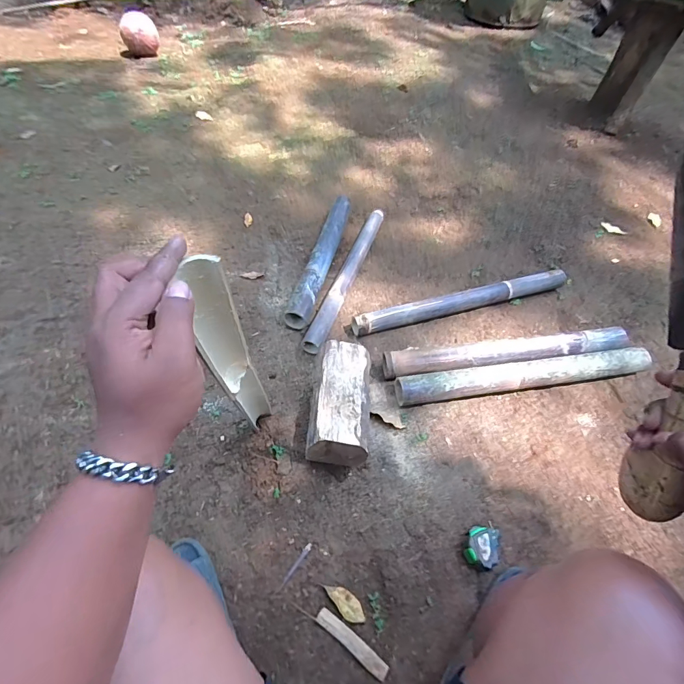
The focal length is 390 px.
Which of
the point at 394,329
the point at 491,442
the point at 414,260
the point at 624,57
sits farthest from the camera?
the point at 624,57

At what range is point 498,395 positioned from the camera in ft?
3.40

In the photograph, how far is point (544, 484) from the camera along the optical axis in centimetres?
90.7

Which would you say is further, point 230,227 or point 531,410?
point 230,227

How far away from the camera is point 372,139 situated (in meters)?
1.80

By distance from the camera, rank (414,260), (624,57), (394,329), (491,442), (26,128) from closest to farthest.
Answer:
1. (491,442)
2. (394,329)
3. (414,260)
4. (26,128)
5. (624,57)

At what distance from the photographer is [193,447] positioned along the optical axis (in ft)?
2.89

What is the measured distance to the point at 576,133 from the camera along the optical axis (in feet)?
6.41

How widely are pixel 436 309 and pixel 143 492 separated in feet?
3.23

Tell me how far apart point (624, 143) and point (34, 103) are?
109.75 inches

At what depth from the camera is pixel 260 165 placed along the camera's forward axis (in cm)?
161.3

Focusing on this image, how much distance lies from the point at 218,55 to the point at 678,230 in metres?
2.63

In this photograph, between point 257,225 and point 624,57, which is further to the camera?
point 624,57

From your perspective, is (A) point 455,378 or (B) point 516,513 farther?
(A) point 455,378

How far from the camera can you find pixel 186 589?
360mm

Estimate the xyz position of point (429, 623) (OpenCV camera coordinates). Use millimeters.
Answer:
(164, 525, 727)

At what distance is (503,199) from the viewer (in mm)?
1536

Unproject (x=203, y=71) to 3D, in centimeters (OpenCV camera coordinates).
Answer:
(-72.7, -141.8, 204.7)

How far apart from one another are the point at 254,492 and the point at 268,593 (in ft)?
0.63

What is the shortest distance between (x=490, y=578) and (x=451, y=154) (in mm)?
1631

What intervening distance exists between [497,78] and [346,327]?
202.7cm

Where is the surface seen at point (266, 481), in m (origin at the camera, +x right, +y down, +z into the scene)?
(-0.166, 0.307, 0.860)

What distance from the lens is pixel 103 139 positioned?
1.61 metres
